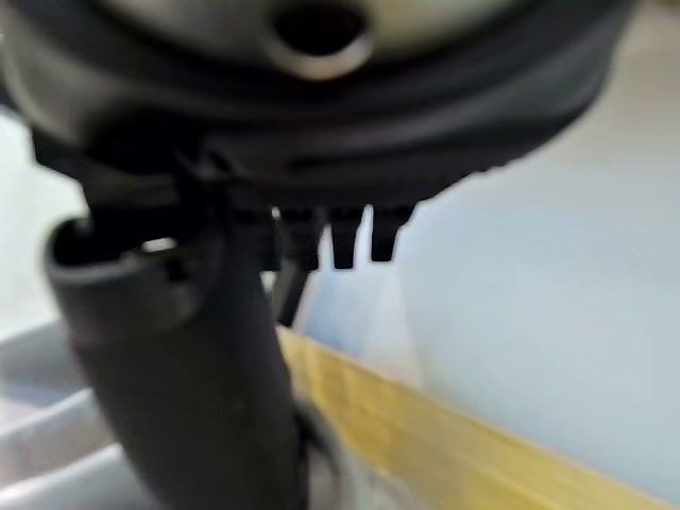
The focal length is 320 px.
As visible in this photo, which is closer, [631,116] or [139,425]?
[139,425]

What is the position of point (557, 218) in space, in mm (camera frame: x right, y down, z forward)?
(112, -24, 164)

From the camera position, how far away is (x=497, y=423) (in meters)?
0.180

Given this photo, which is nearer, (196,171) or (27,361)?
(196,171)

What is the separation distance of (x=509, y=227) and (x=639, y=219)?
54 millimetres

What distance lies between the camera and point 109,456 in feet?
0.322

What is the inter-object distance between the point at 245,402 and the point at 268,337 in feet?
0.047

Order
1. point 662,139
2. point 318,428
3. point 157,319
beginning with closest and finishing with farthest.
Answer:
point 157,319 → point 318,428 → point 662,139

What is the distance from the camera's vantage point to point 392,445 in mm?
163

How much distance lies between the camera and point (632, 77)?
0.477 feet

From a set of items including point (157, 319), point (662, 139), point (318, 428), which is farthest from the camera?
point (662, 139)

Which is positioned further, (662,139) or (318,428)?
(662,139)

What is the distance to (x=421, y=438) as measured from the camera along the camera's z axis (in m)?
0.157

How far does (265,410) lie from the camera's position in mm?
74

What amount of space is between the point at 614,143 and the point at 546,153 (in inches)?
1.08

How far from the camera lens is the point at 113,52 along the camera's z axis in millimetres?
40

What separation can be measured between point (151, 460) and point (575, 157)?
20.5 centimetres

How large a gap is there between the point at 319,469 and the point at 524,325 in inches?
5.44

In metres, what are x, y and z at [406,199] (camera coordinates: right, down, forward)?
(0.014, -0.014, 0.067)

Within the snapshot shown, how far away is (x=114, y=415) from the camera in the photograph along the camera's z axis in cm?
6.1

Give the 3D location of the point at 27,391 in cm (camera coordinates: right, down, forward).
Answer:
(-14.4, 5.8, 14.5)

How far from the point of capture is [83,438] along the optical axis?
0.129m

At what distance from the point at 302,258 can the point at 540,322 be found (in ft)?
0.442
